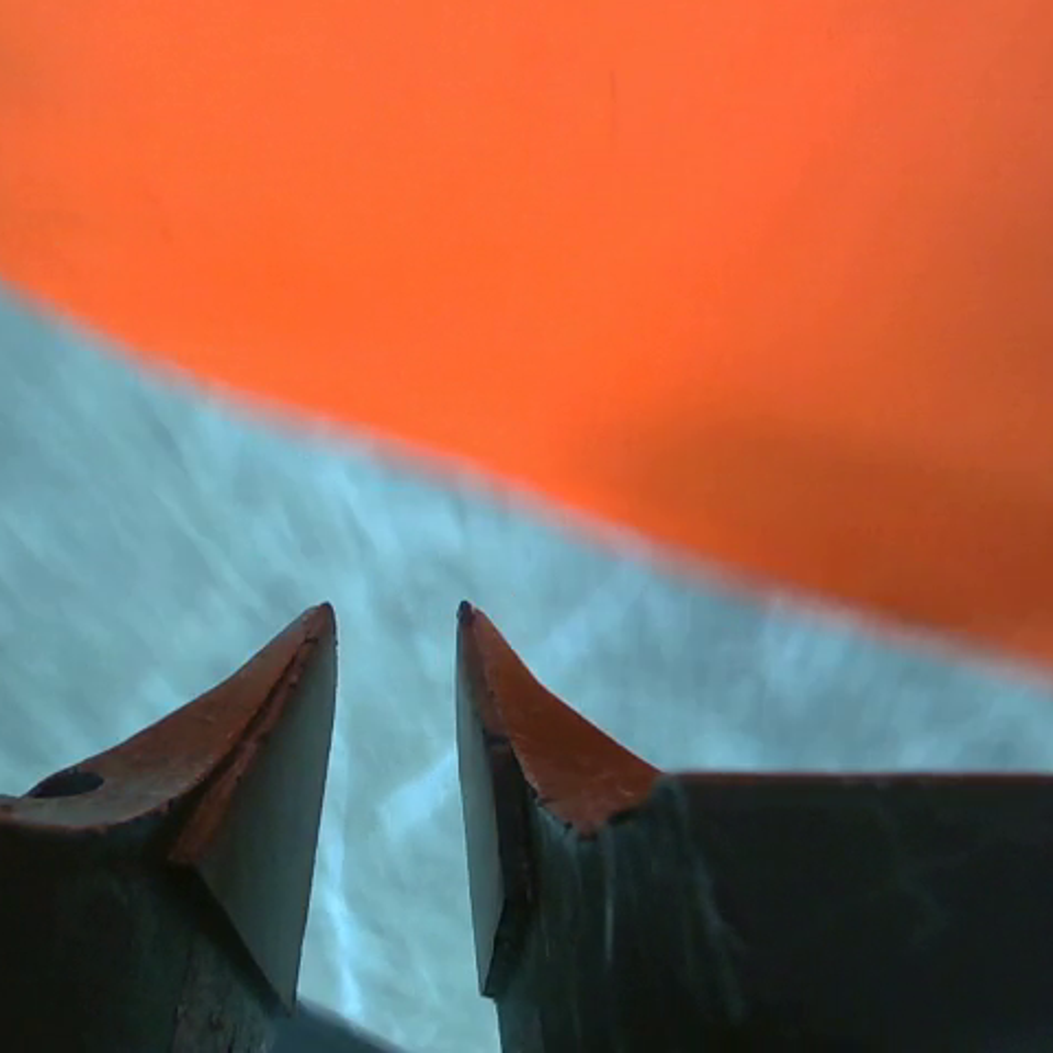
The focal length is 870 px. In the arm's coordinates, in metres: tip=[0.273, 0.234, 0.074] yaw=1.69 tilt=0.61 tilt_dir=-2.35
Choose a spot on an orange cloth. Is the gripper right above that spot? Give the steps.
Orange cloth: pixel (740, 275)
Spot straight below the gripper: (510, 502)
Offset right in the picture ~ 0.045 m
Offset up in the picture ~ 0.053 m
Picture right, in the arm's axes = (cos(yaw), sin(yaw)) = (cos(1.69), sin(1.69)) = (-0.119, 0.993)
Picture up, in the arm's axes = (-sin(yaw), cos(yaw)) = (-0.993, -0.119)
Move = offset right * picture right + offset up * picture up = 0.045 * (-0.119, 0.993) + 0.053 * (-0.993, -0.119) = (-0.058, 0.038) m
Goal = tip + move = (0.273, 0.234) + (-0.058, 0.038) = (0.215, 0.272) m
Distance to move = sqrt((-0.058)**2 + 0.038**2) = 0.069 m
Lined up (within 0.02 m)? 0.069 >= 0.02, so no
